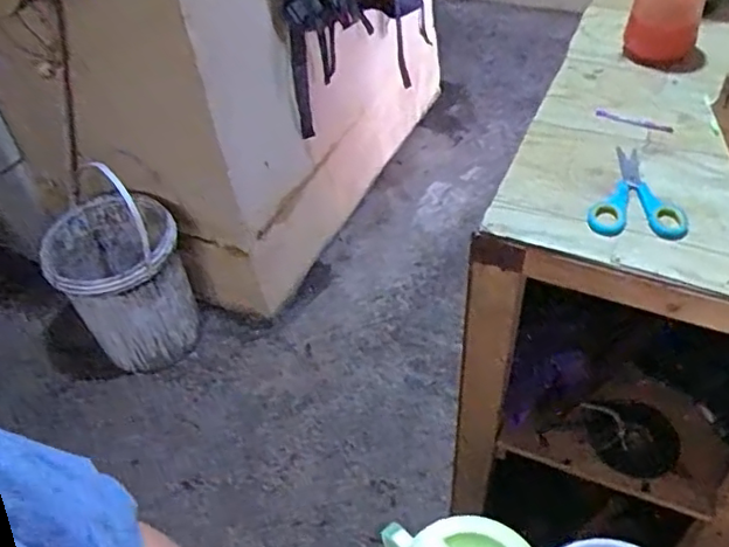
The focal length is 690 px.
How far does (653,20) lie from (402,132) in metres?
1.51

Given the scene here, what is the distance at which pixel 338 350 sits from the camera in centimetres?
187.8

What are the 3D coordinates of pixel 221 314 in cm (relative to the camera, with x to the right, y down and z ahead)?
(-40.8, 11.8, 197.9)

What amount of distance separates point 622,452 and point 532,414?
4.15 inches

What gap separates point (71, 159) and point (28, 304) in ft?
1.81

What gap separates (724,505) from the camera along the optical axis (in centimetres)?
71.4

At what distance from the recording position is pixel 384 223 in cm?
211.6

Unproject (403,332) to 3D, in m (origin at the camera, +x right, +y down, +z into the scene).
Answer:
(0.105, 0.158, 1.861)

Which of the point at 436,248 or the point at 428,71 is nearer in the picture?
the point at 436,248

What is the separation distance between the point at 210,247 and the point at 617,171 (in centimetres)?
140.1

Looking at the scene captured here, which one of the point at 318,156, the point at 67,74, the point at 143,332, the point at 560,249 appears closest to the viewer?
the point at 560,249

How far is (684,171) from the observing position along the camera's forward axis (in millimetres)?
633

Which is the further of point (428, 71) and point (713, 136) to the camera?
point (428, 71)

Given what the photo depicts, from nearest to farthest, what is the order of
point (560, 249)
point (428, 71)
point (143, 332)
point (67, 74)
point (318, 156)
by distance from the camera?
point (560, 249), point (67, 74), point (143, 332), point (318, 156), point (428, 71)

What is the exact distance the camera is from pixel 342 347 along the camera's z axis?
73.90 inches

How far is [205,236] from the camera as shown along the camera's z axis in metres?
1.84

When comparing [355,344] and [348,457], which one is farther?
[355,344]

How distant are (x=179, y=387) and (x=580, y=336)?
1.28 meters

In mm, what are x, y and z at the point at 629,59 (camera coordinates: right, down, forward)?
(290, -235, 760)

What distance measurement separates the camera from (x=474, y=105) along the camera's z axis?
2507 millimetres

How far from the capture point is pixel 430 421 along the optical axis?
1.65 meters

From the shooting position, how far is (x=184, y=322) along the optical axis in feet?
6.05

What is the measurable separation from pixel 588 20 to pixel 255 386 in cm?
126.0
